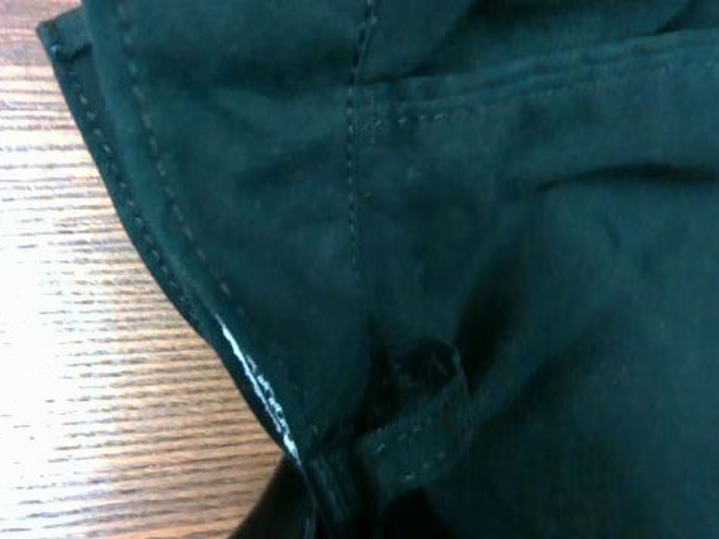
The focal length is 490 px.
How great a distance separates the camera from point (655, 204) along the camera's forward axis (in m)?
0.138

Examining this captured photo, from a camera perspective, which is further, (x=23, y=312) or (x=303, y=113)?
(x=303, y=113)

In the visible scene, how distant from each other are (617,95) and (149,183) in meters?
0.130

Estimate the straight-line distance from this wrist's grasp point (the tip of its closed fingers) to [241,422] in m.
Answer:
0.023

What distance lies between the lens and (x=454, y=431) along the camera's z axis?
0.110 metres

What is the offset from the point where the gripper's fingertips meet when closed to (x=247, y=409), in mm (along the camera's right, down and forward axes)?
(-21, -5, 7)

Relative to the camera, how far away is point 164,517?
0.309ft

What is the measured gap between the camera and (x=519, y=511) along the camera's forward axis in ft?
0.370

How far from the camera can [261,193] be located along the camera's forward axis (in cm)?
11.0

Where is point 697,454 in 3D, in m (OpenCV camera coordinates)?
(0.088, 0.048, 0.127)

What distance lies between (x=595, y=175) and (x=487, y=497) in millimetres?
89

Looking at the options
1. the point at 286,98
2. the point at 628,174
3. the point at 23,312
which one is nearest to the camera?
the point at 23,312

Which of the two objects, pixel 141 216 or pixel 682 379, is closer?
pixel 141 216

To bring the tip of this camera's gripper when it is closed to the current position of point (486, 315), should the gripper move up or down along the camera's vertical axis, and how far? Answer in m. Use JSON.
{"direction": "up", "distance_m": 0.023}

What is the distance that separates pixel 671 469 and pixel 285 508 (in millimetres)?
111

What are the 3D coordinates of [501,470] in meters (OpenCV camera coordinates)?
(0.033, 0.047, 0.113)

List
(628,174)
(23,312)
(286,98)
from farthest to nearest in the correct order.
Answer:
(628,174) → (286,98) → (23,312)

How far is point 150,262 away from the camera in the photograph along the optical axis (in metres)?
0.100

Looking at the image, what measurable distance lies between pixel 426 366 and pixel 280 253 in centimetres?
4.2

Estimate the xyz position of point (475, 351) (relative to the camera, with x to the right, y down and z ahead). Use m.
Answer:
(0.028, 0.020, 0.117)

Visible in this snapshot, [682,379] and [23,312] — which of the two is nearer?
[23,312]

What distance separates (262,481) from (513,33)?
13.1 centimetres

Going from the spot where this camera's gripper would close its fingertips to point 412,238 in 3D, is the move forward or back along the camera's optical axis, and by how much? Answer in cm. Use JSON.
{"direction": "forward", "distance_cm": 2.3}

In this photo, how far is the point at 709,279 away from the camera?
0.454 feet

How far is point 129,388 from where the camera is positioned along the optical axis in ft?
0.315

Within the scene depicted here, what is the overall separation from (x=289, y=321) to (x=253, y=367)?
1.3cm

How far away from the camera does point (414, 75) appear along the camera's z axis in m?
0.124
